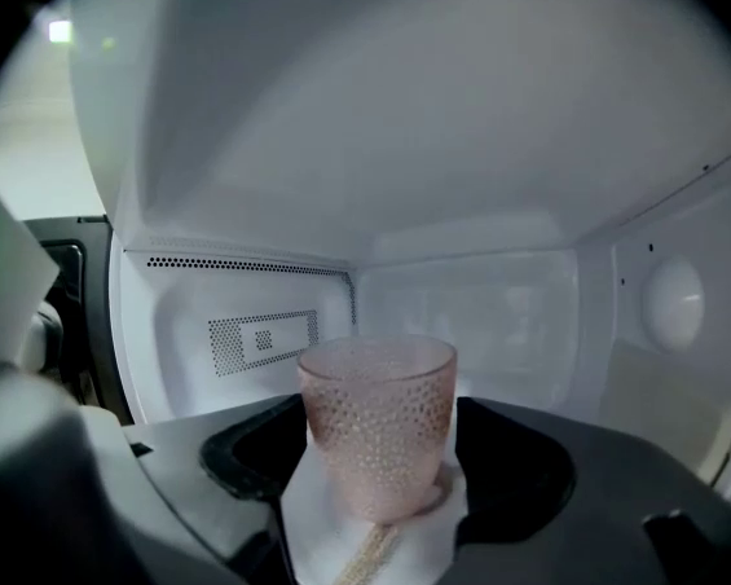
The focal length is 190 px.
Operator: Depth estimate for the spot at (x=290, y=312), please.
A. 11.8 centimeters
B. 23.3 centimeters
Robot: B
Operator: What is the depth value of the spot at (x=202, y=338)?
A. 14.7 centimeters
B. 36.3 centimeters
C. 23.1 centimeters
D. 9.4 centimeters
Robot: A
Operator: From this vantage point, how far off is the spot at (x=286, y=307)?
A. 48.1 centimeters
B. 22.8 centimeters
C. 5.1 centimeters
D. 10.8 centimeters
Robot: B
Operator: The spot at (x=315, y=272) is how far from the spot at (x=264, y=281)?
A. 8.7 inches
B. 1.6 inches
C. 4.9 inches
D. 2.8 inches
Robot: D
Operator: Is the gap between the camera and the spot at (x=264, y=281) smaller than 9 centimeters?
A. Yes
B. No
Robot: B
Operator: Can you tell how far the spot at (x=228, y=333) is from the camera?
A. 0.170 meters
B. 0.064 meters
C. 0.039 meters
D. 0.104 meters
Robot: A
